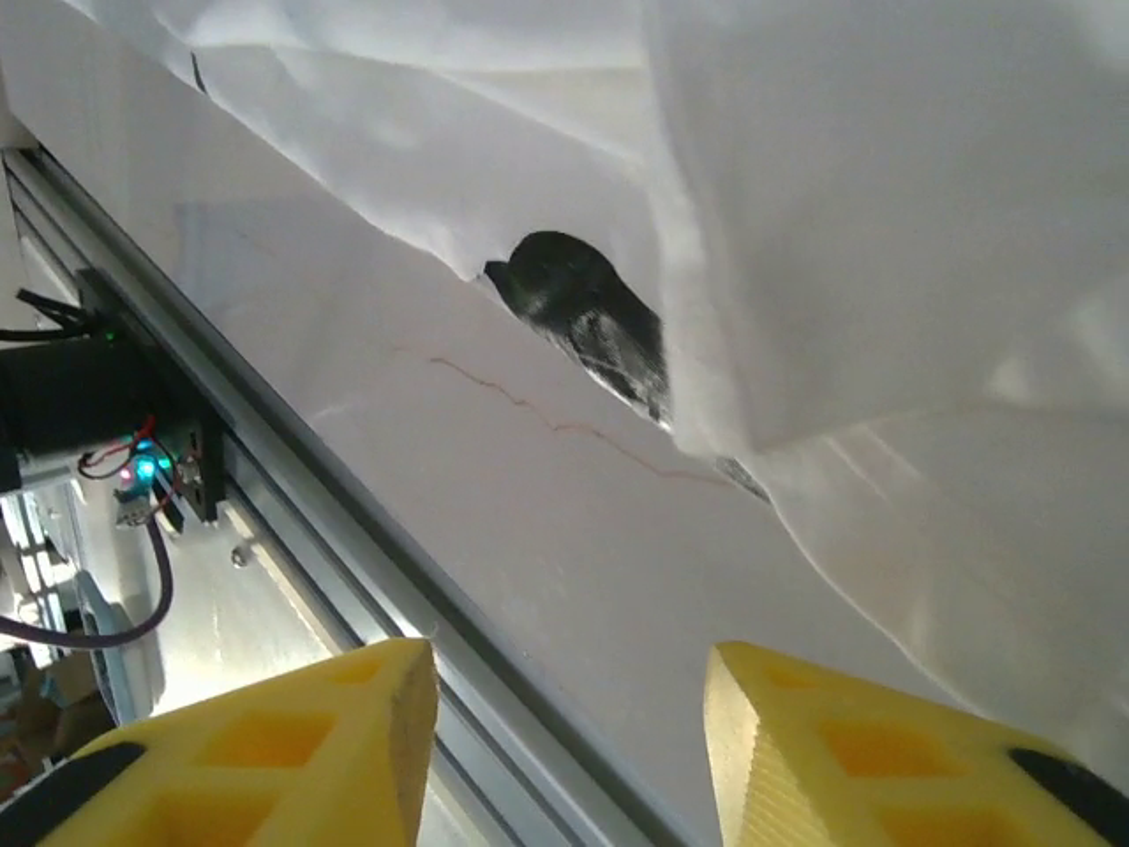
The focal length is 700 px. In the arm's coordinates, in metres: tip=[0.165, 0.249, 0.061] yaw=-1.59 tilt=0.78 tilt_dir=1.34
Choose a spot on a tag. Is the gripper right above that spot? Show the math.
Tag: pixel (584, 309)
Spot straight below the gripper: (757, 546)
Gap right in the picture: about -0.041 m
Gap up in the picture: about 0.039 m
Picture right, in the arm's axes = (cos(yaw), sin(yaw)) = (cos(-1.59), sin(-1.59)) = (-0.019, -1.000)
Picture up, in the arm's axes = (-sin(yaw), cos(yaw)) = (1.000, -0.019)
Move = gap right * picture right + gap up * picture up = -0.041 * (-0.019, -1.000) + 0.039 * (1.000, -0.019) = (0.040, 0.040) m
Target = tip + move = (0.165, 0.249) + (0.040, 0.040) = (0.205, 0.289) m
Distance to move = sqrt(0.040^2 + 0.040^2) = 0.057 m
Lined up (within 0.02 m)? 0.057 >= 0.02, so no
